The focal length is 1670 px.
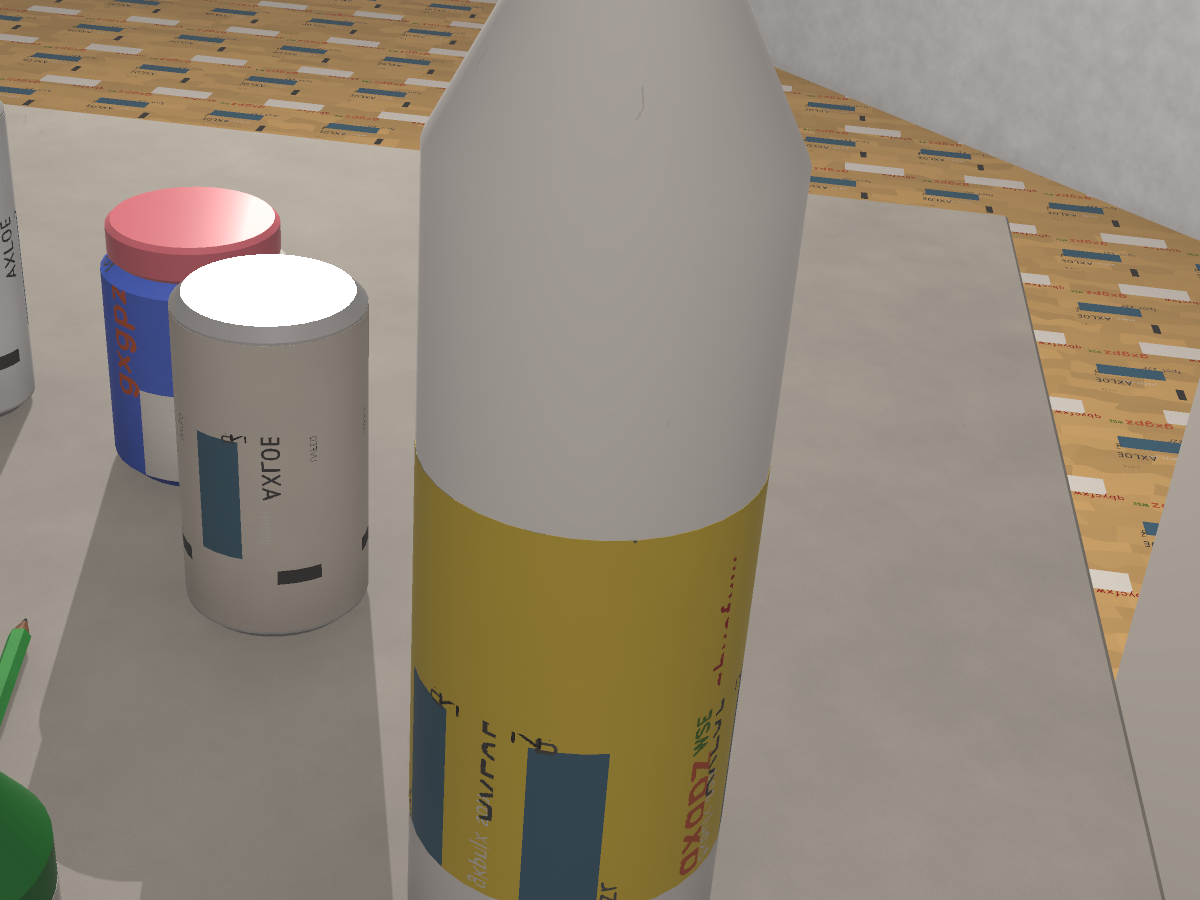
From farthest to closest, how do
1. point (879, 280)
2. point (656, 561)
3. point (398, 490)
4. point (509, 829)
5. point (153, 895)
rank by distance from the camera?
point (879, 280) → point (398, 490) → point (153, 895) → point (509, 829) → point (656, 561)

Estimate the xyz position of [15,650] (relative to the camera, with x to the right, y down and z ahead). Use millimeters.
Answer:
(-198, 68, 564)

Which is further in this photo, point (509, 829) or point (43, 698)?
point (43, 698)

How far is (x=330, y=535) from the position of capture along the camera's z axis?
57.7 centimetres

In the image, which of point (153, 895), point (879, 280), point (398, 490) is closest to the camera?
point (153, 895)

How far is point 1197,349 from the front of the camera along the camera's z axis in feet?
10.11

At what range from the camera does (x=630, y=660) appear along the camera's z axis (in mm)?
394

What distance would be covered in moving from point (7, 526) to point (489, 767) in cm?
30.6

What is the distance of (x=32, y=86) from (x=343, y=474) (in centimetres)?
366.1

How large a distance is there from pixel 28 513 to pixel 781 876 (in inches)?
13.00

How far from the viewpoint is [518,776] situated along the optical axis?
16.24 inches

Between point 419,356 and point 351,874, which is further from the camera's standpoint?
point 351,874

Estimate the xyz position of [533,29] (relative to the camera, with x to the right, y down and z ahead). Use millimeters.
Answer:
(-14, -86, 343)

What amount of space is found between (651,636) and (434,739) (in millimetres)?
71

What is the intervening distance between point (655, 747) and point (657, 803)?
19 millimetres

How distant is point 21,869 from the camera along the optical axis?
0.37 m

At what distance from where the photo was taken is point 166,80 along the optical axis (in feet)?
13.16

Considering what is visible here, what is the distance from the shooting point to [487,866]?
1.414ft

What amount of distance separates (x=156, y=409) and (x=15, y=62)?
12.256 ft

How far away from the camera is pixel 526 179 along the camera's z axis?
341mm

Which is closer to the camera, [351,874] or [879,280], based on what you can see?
[351,874]

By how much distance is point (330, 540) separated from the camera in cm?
57.8

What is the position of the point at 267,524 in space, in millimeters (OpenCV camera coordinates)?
(-112, 25, 564)
